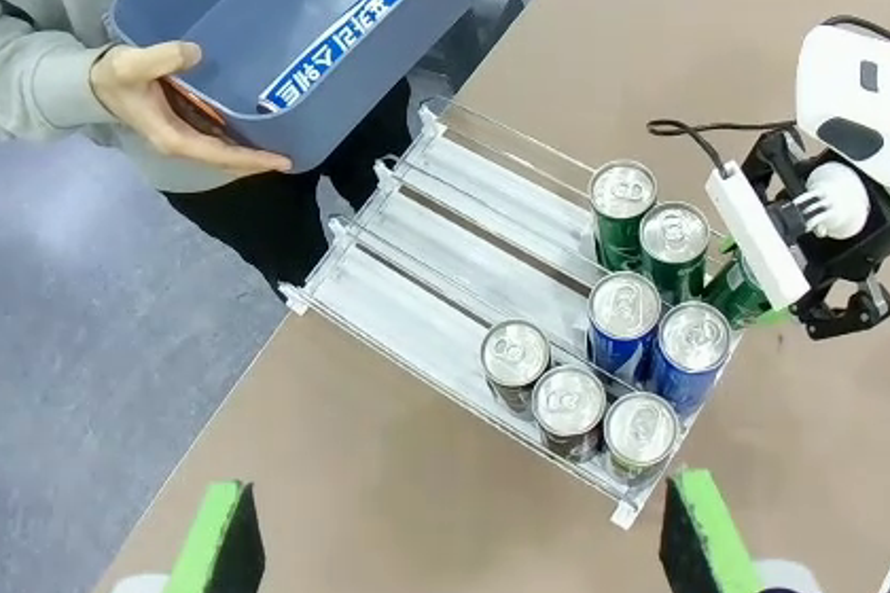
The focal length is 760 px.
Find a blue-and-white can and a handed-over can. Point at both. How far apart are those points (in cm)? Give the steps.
Blue-and-white can: pixel (621, 306), depth: about 52.8 cm
Handed-over can: pixel (693, 337), depth: about 50.9 cm
Gap across the image: about 5.2 cm
Depth gap = 52.8 - 50.9 = 1.9 cm
Distance = sqrt(gap across the image^2 + depth gap^2) = sqrt(5.2^2 + 1.9^2) = 5.5 cm
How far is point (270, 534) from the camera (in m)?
0.64
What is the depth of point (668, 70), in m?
0.77
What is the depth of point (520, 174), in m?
0.75
